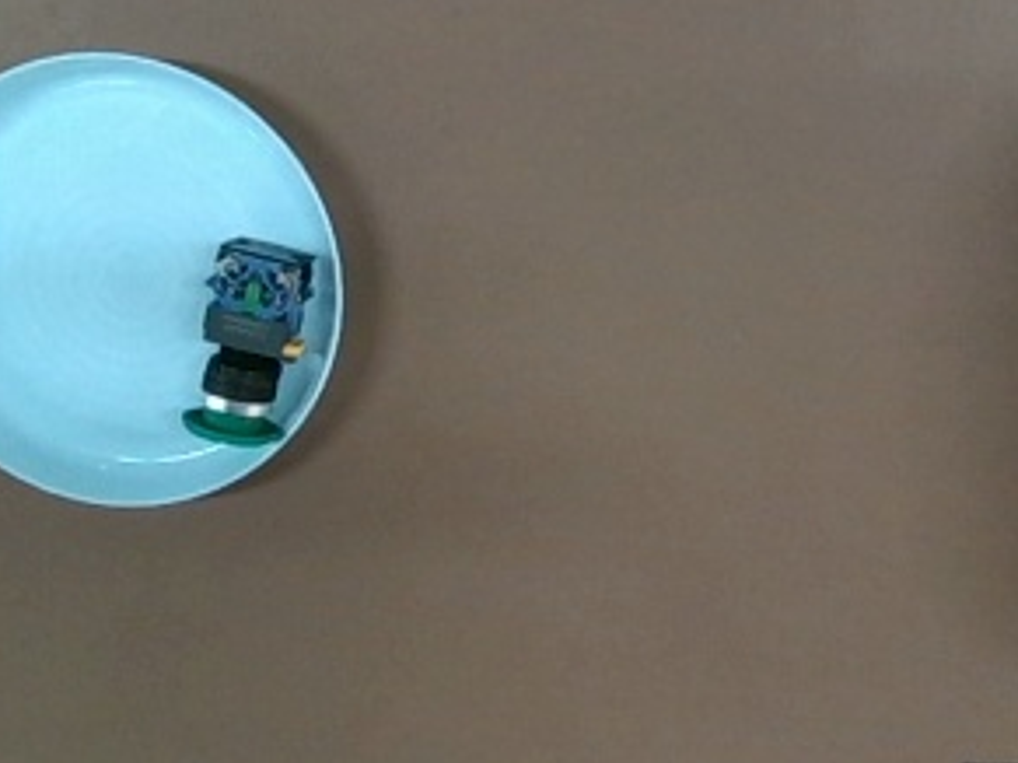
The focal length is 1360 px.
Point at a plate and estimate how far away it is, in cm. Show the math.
Position in the image: (68, 197)
Edges: (113, 54), (113, 505)
Size in pixels = 505 - 54 = 451 px
Physical size ~ 18.6 cm
Depth = focal length * physical size / size in pixels = 1360 * 18.6 / 451 = 56.1 cm
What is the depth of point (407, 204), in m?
0.55
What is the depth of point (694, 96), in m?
0.54
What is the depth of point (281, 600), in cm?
58.8
